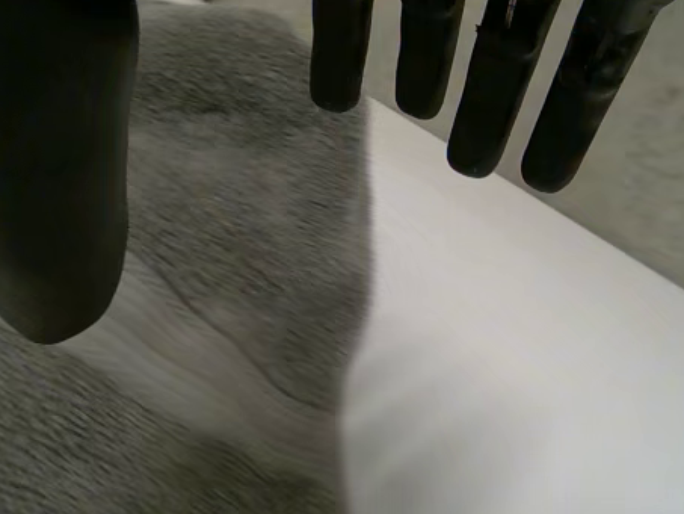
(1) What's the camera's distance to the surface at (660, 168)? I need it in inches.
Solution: approximately 22.8in
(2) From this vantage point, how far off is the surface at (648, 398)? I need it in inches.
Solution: approximately 14.2in
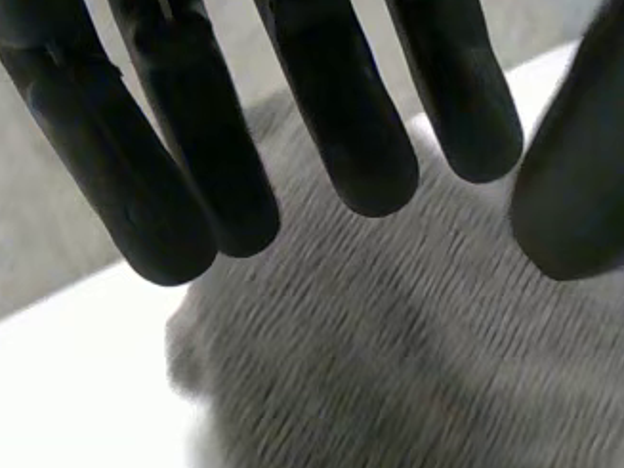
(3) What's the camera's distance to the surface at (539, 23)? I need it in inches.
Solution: approximately 35.6in
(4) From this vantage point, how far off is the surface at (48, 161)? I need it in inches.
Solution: approximately 26.1in
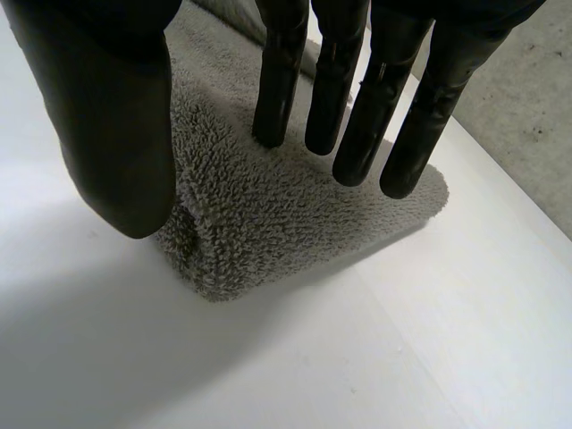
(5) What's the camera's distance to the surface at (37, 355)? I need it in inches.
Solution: approximately 4.0in
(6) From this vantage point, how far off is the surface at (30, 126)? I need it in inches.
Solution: approximately 5.7in
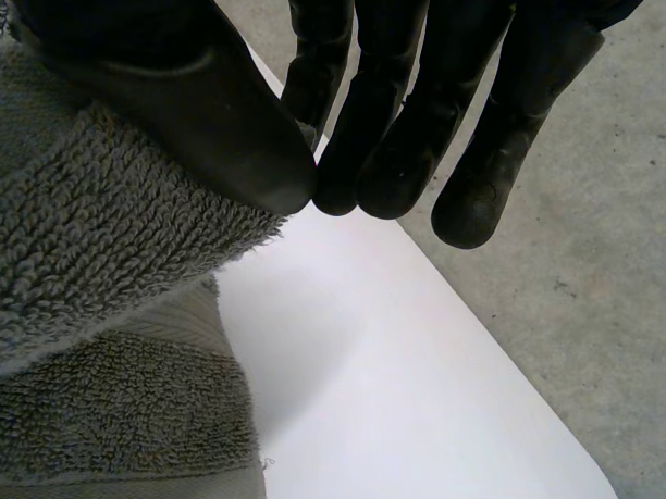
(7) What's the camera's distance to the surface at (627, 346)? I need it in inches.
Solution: approximately 19.4in
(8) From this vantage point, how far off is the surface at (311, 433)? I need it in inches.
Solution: approximately 9.2in
